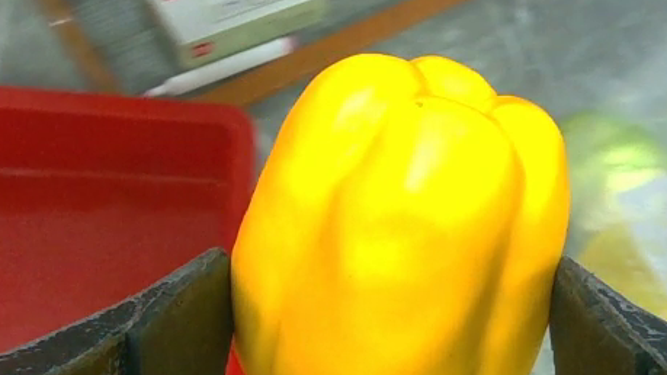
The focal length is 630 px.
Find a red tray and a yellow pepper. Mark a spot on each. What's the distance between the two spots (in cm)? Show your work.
Red tray: pixel (60, 183), depth ≈ 39.6 cm
Yellow pepper: pixel (397, 249), depth ≈ 10.8 cm
Offset in the image plane ≈ 22.6 cm
Depth offset = 39.6 − 10.8 = 28.8 cm
Straight-line distance = √(offset in the image plane² + depth offset²) = √(22.6² + 28.8²) = 36.6 cm
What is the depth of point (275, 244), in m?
0.12
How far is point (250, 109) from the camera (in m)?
0.46
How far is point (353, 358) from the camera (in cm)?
11.3
